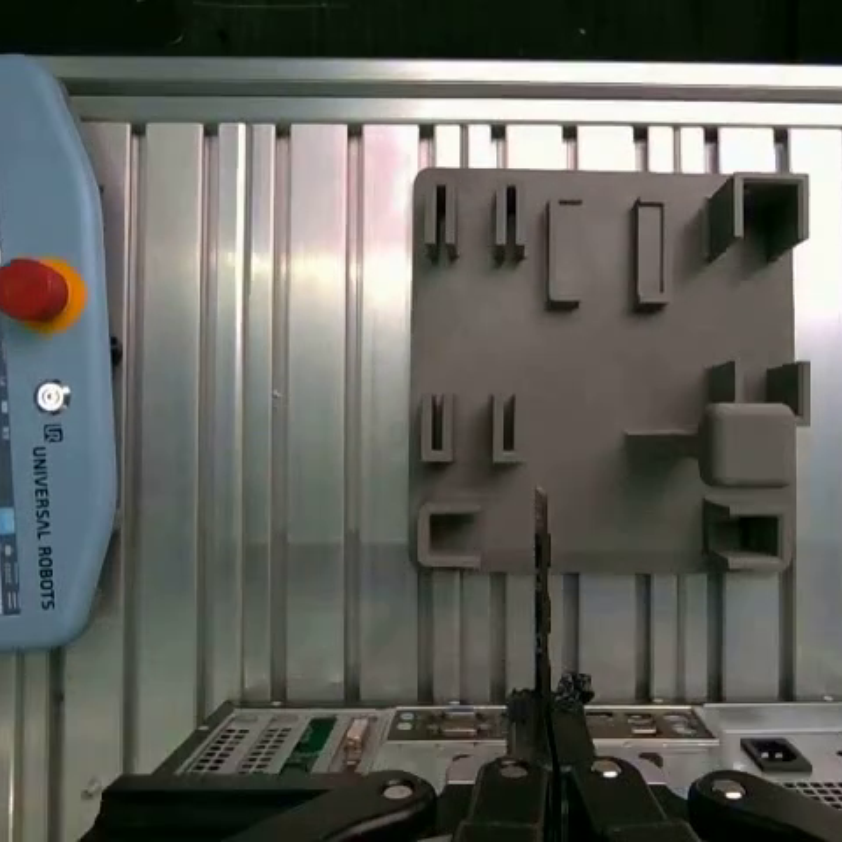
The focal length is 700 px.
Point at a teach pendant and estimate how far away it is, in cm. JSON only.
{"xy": [11, 351], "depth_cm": 33.6}
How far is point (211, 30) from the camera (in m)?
1.189
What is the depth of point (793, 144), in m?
0.386
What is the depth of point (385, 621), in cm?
37.6
